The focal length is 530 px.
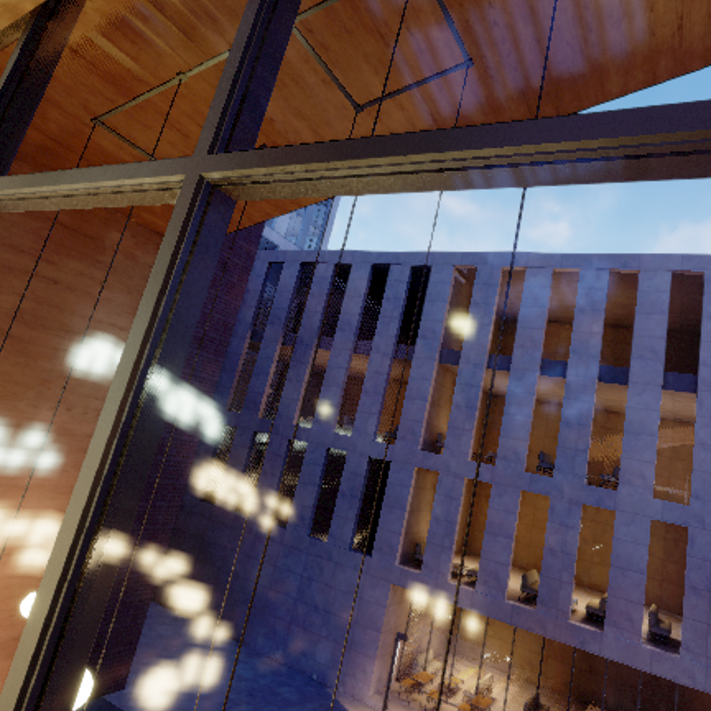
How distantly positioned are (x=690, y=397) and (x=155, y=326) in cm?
1859

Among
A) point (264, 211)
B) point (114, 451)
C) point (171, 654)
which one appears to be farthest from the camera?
point (171, 654)

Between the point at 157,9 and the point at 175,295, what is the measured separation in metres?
2.85

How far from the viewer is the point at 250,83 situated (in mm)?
2164

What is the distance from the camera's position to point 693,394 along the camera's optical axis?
1571cm

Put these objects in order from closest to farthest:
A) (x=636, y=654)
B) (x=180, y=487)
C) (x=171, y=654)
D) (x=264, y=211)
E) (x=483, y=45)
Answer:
1. (x=483, y=45)
2. (x=264, y=211)
3. (x=636, y=654)
4. (x=180, y=487)
5. (x=171, y=654)

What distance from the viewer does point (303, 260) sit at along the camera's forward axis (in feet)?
82.7

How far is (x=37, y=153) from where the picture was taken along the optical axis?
5.20 meters

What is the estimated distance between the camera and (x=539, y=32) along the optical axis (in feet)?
12.2

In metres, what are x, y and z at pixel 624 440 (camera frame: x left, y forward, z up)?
(-8.58, 16.07, -2.66)

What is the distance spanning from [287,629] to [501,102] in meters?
20.8

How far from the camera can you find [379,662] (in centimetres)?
1894

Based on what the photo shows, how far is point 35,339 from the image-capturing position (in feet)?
18.5

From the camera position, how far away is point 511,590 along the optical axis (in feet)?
61.2

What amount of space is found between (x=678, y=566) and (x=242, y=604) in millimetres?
17190

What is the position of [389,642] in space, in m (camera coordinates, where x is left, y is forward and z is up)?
(-1.32, 19.40, -9.99)

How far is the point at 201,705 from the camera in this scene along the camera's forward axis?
1689 centimetres

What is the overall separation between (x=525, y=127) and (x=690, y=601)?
1739 centimetres

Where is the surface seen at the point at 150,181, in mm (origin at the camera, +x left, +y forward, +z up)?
(829, 2235, 725)

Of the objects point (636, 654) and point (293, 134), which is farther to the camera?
point (636, 654)

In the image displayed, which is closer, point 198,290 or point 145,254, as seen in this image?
point 198,290

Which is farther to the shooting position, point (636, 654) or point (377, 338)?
point (377, 338)

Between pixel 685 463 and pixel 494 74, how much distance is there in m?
21.9
